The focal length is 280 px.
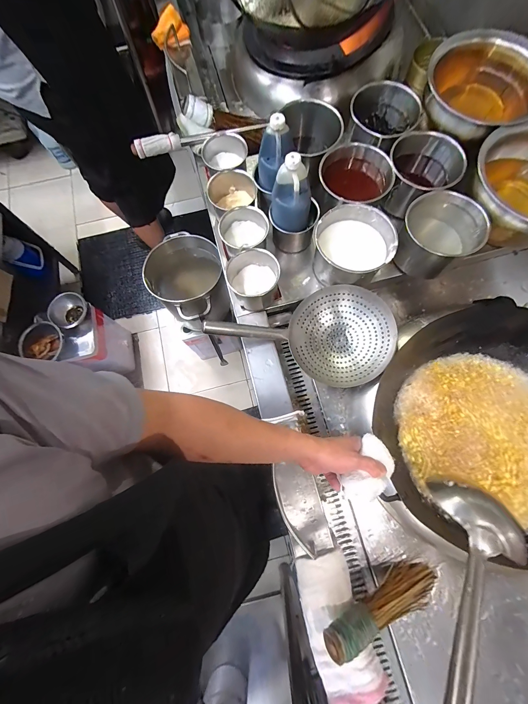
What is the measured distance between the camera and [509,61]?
700 mm

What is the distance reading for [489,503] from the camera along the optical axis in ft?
1.364

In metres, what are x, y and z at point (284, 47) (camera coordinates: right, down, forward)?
(0.060, -0.882, 0.796)

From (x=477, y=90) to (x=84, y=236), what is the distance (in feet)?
6.704

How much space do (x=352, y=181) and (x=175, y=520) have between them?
83.6 cm

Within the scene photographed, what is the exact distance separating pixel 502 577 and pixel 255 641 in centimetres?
85.2

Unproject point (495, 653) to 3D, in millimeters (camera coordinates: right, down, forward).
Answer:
(472, 616, 562)

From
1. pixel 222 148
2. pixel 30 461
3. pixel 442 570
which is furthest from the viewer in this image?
pixel 222 148

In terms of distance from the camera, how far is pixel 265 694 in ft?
3.145

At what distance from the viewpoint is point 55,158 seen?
1.990 meters

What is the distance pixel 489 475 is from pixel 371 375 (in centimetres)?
28.2

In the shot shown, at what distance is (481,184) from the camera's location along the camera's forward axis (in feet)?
2.236

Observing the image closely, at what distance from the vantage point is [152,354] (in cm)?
155.7

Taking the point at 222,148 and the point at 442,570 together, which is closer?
the point at 442,570

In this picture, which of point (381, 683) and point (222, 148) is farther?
point (222, 148)

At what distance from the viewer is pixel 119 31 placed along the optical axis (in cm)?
154.6

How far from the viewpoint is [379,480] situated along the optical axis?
43.8 centimetres

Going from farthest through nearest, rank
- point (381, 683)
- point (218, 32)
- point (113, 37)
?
point (113, 37)
point (218, 32)
point (381, 683)

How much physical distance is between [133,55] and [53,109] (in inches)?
54.67

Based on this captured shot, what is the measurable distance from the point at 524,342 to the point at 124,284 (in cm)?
179.7

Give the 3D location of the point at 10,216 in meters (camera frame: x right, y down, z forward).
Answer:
(-1.225, -0.657, 1.331)

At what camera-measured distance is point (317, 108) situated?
0.720m

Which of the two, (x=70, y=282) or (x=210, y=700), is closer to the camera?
(x=210, y=700)
